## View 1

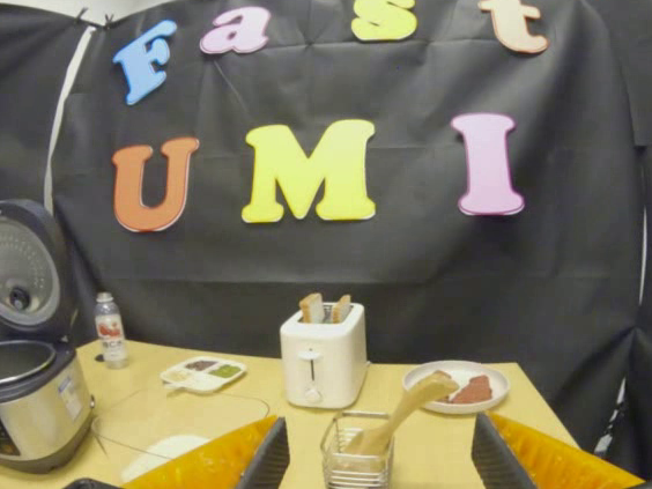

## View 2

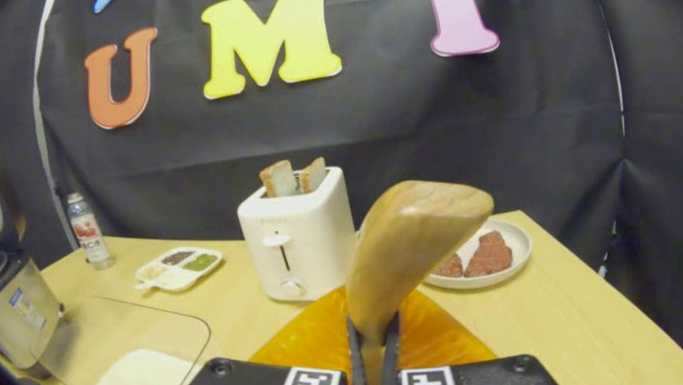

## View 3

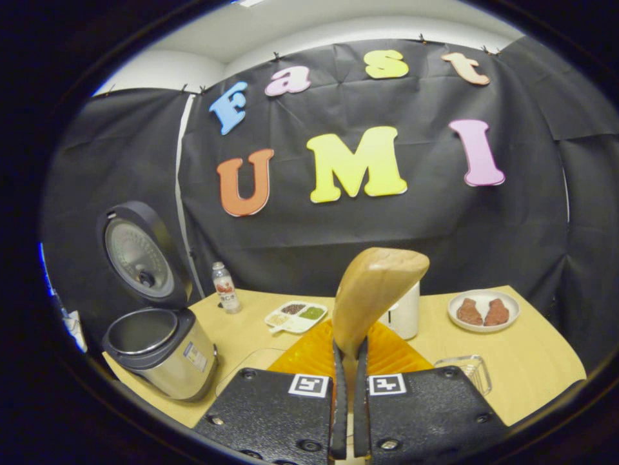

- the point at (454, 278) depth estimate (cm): 56.9
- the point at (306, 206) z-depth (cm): 75.6
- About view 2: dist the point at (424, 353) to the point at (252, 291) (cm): 41.1
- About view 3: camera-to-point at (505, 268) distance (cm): 48.0
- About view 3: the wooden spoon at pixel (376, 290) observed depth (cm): 8.2
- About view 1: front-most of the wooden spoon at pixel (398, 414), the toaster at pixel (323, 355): wooden spoon
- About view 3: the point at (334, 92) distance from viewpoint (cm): 68.0
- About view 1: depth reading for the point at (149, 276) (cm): 98.1
